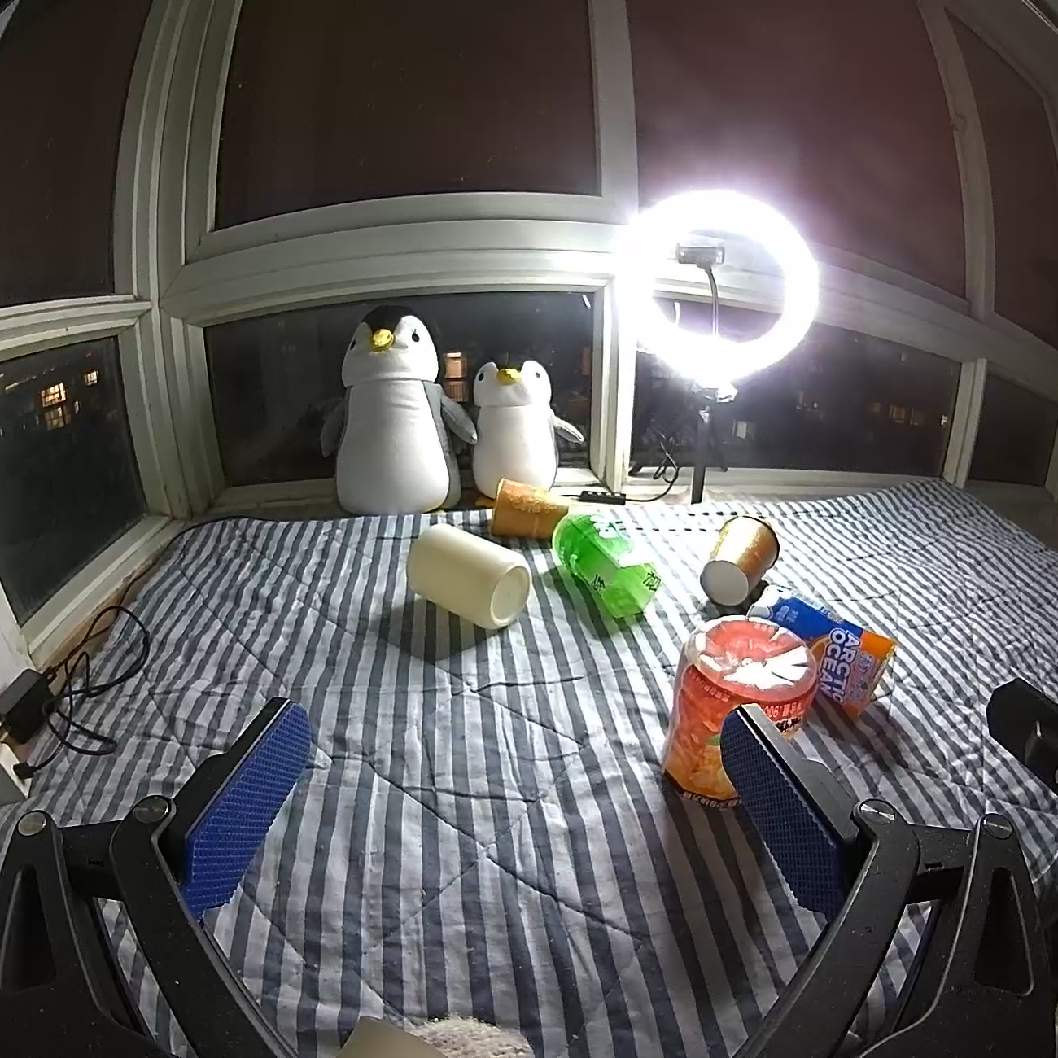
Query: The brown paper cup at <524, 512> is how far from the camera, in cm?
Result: 58.5
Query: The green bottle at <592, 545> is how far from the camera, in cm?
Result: 48.3
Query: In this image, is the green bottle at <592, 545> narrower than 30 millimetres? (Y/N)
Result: N.
